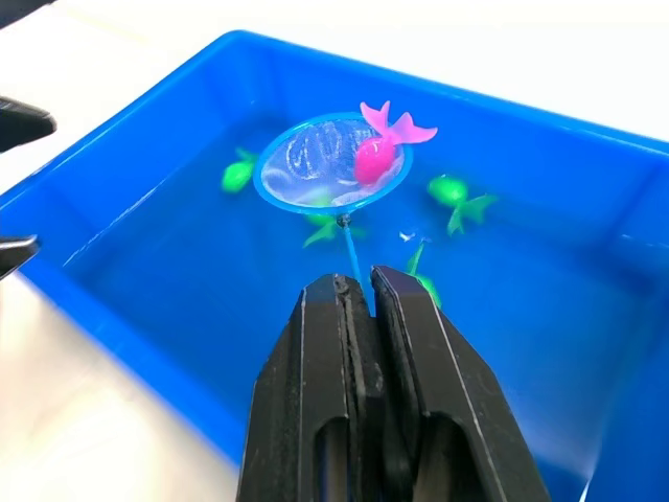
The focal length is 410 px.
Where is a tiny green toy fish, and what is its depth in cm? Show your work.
Pixel: (450, 190)
Edges: (455, 178), (476, 222)
Apparent size = √((476 − 455)² + (222 − 178)²) = 49 px
Real size ≈ 2.6 cm
Distance = focal length × real size ÷ apparent size = 410 × 2.6 ÷ 49 = 21.8 cm
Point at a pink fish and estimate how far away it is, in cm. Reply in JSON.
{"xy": [374, 156], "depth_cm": 19.1}
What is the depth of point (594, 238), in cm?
20.0
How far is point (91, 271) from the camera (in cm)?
24.4
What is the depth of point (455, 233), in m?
0.215
